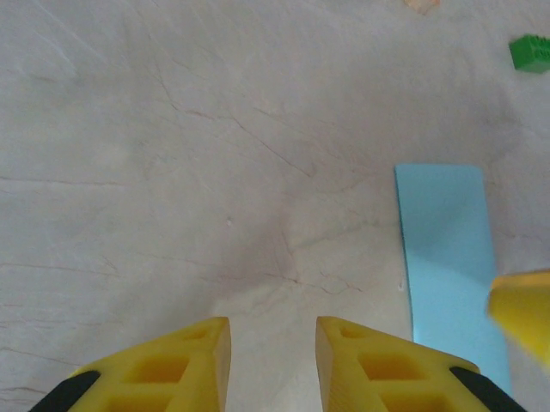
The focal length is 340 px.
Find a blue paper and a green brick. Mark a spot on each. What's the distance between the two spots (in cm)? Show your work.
Blue paper: pixel (451, 272), depth: about 26.4 cm
Green brick: pixel (529, 51), depth: about 36.1 cm
Offset across the image: about 26.0 cm
Depth offset = 36.1 - 26.4 = 9.7 cm
Total distance = sqrt(offset across the image^2 + depth offset^2) = sqrt(26.0^2 + 9.7^2) = 27.8 cm
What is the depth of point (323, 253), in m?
0.212
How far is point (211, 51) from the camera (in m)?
0.197
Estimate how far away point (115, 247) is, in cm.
15.9
